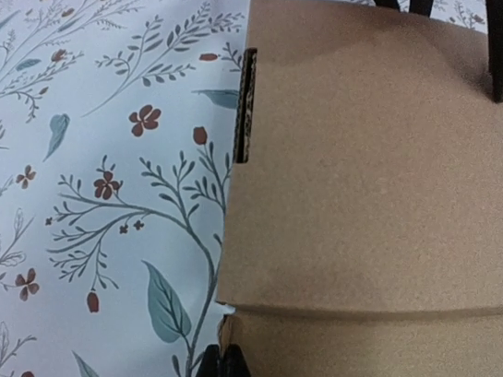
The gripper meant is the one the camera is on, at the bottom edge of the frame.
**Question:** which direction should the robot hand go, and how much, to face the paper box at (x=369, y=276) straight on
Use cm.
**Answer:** 4.0 to the right / 3.4 up

